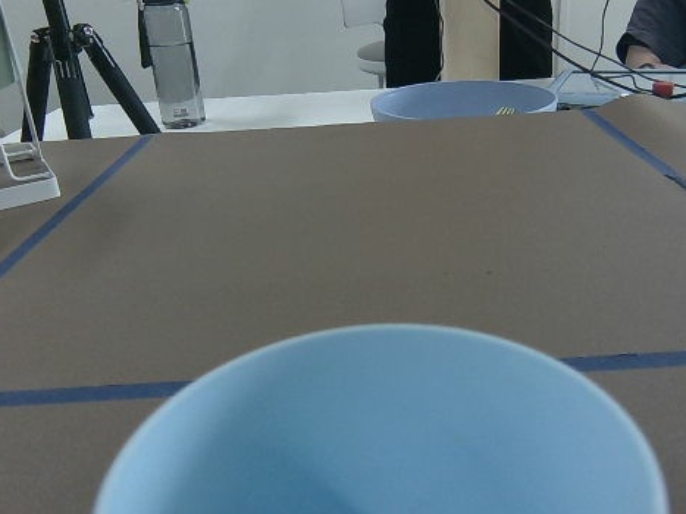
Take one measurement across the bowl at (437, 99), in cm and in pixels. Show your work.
Real span ≈ 19.6 cm
Edges: (370, 103), (554, 94)
Apparent span = √((554 - 370)² + (103 - 94)²) = 184 px
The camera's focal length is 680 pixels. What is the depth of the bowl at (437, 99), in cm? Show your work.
Depth = focal length × real span / apparent span = 680 × 19.6 / 184 = 72.4 cm
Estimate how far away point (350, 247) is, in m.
0.38
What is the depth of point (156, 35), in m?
1.01
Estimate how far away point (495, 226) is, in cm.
39.4
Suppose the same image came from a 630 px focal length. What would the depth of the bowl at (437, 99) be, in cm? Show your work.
Depth = focal length × real span / apparent span = 630 × 19.6 / 184 = 67.1 cm
